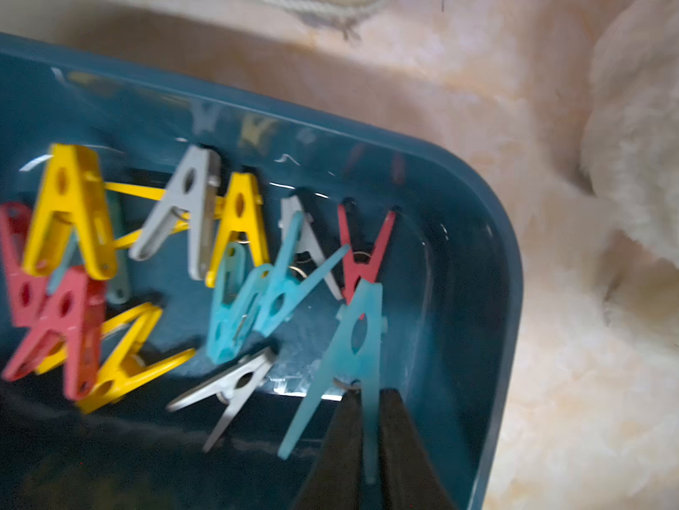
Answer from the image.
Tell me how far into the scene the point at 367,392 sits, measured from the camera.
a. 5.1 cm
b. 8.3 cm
b. 8.3 cm

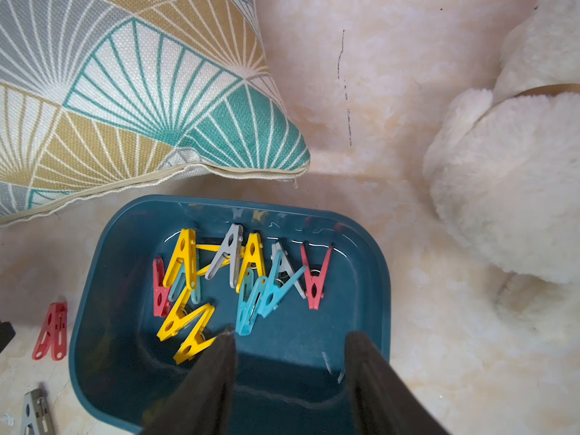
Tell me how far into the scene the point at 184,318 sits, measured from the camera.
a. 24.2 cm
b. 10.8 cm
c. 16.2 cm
a. 24.2 cm

